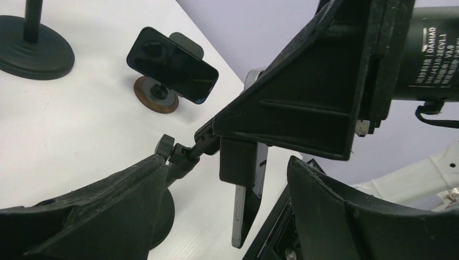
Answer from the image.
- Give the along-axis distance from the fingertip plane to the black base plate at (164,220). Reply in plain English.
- Only counting the approach direction, the black base plate at (164,220) is forward of the fingertip plane by 28 millimeters.
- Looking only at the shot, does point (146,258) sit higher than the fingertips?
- No.
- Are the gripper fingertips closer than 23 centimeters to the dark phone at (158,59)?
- No.
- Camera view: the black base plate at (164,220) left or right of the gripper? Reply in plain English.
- The lateral correction needed for the black base plate at (164,220) is to the left.
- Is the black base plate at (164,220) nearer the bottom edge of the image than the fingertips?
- Yes.
